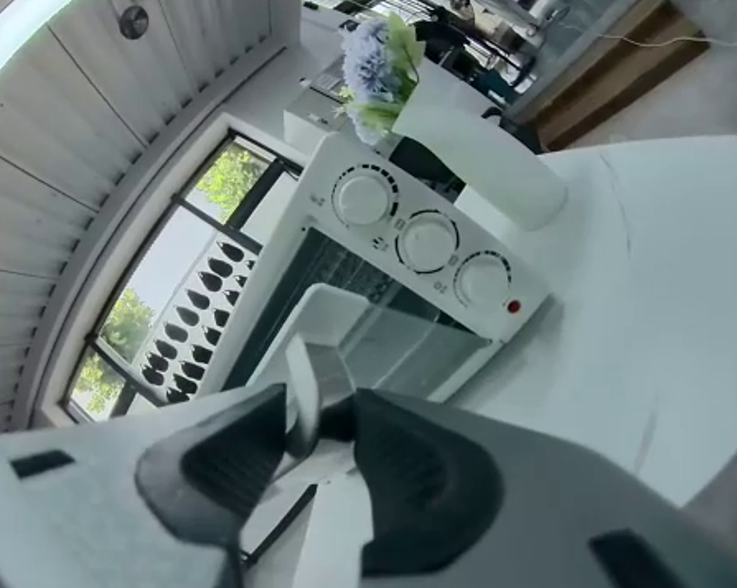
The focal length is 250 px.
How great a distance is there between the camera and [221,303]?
2.032m

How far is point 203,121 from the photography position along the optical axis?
1728 mm

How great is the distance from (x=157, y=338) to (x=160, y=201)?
1322 mm

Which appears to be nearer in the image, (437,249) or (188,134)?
(437,249)

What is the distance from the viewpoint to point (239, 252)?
6.840 ft

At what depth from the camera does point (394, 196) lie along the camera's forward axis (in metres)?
0.189

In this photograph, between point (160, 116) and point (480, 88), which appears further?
point (480, 88)

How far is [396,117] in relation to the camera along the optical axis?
0.265 metres

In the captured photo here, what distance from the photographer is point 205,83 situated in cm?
159.4

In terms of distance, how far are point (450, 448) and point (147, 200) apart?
2602mm

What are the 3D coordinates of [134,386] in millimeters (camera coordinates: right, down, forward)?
(-2121, 939, 1664)

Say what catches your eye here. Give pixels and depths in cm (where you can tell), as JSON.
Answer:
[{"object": "handle", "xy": [299, 379]}, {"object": "knobs", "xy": [429, 239], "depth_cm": 19.3}]

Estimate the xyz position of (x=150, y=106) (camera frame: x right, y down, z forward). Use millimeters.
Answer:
(-1744, -1544, 1226)

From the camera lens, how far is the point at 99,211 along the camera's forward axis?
52.56 inches

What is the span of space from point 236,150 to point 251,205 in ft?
2.323

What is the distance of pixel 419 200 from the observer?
0.191 metres

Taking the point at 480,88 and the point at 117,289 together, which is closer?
the point at 117,289

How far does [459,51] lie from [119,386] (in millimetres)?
5197
